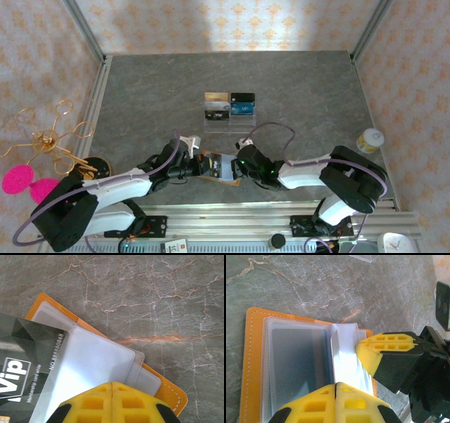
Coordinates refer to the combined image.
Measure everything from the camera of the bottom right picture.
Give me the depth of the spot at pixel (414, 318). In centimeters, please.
about 33.8 centimeters
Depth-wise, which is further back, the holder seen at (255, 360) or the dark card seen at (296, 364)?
the dark card
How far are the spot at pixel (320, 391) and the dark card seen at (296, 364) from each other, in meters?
about 0.053 meters
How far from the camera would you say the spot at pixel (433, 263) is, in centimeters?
about 53.9 centimeters
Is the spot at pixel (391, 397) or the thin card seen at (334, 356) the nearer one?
the thin card seen at (334, 356)
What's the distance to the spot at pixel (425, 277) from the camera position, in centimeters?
about 44.3 centimeters
